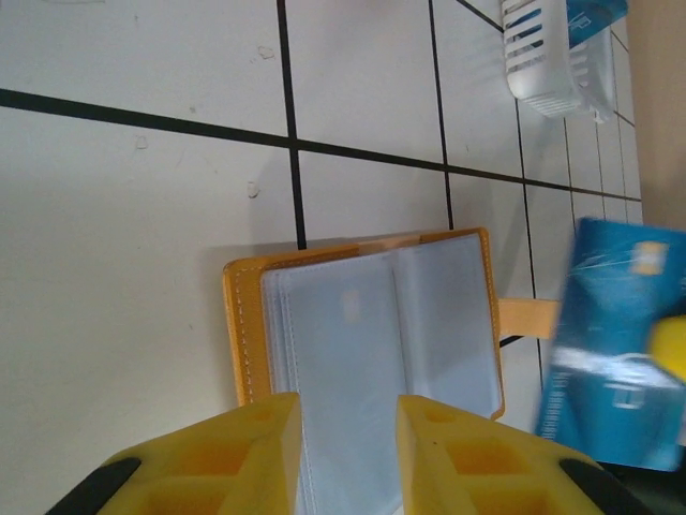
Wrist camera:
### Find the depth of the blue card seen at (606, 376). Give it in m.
About 0.146 metres.

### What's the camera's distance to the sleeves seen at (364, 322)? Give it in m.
About 0.151 metres.

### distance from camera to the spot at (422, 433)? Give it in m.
About 0.071 metres.

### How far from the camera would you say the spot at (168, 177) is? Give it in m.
About 0.116 metres.

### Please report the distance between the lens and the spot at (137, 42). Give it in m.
About 0.112 metres.

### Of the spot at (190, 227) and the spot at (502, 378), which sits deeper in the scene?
The spot at (502, 378).

